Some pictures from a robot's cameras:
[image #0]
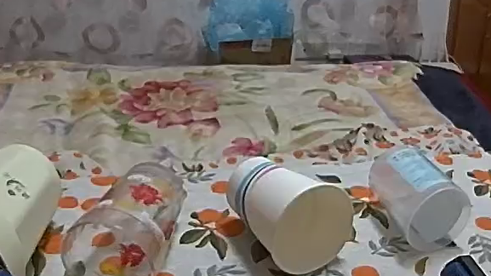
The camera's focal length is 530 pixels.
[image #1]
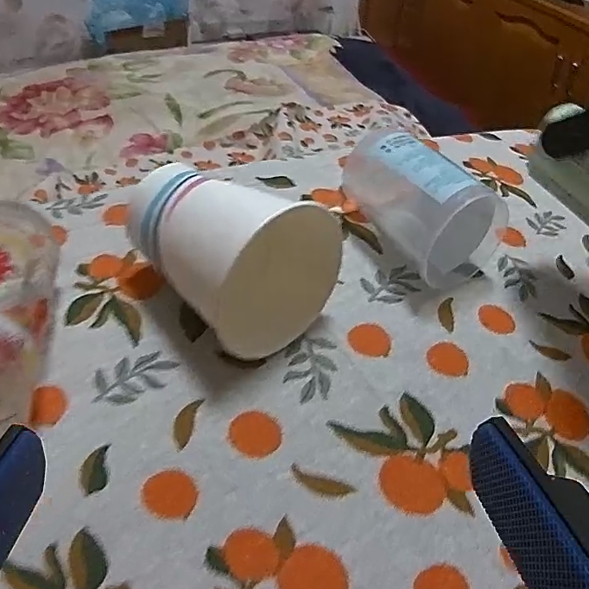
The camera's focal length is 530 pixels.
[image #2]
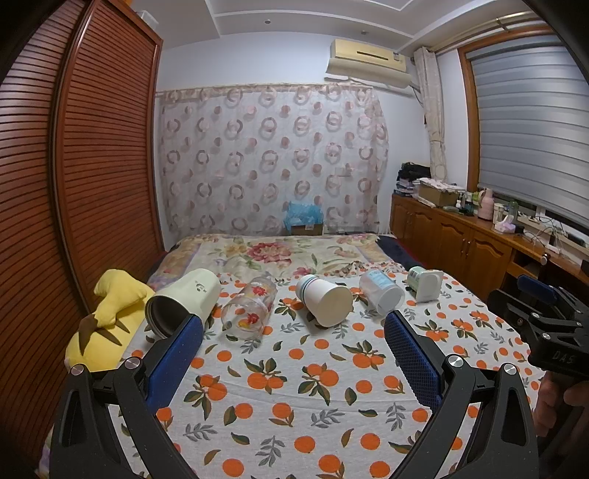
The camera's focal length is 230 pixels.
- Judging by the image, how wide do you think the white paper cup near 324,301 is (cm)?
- 6.2 cm.
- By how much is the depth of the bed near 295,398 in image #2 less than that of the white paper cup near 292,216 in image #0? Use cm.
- 12.1 cm.
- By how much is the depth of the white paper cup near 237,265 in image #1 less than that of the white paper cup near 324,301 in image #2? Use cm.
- 13.4 cm.
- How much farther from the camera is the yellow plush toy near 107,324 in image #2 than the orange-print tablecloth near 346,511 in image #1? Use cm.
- 20.4 cm.
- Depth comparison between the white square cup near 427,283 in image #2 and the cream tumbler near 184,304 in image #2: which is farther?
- The white square cup.
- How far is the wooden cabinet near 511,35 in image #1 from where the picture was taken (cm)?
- 140.5 cm.
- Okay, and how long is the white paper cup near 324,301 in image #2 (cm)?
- 9.8 cm.
